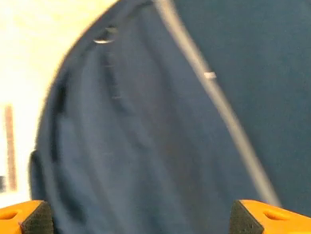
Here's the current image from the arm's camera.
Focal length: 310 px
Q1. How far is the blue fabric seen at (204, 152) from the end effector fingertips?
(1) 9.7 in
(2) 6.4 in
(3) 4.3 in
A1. 3

